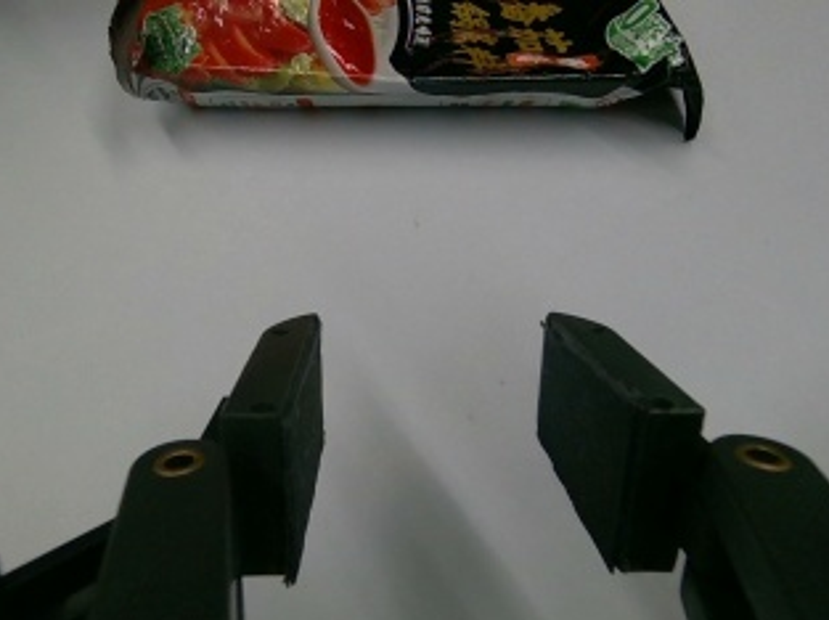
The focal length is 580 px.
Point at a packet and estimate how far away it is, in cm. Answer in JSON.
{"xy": [250, 54], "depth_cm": 19.7}
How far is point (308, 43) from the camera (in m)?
0.199
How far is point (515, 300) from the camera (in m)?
0.168
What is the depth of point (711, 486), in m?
0.066
